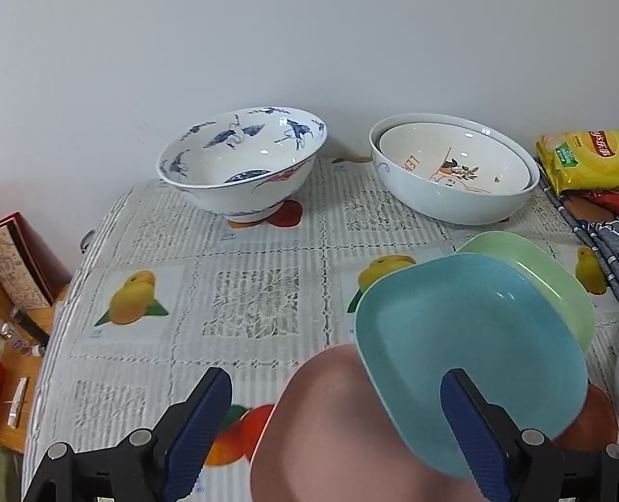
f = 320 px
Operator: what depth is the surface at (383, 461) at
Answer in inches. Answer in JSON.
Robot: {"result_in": 6.4}
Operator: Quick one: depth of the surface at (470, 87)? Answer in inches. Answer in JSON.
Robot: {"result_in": 14.3}
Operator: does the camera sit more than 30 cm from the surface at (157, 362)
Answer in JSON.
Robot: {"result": false}
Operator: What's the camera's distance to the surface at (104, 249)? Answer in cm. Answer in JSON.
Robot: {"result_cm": 33.7}
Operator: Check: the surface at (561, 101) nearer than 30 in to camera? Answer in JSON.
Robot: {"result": true}
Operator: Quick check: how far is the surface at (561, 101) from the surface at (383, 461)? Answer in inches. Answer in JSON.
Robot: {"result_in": 21.7}
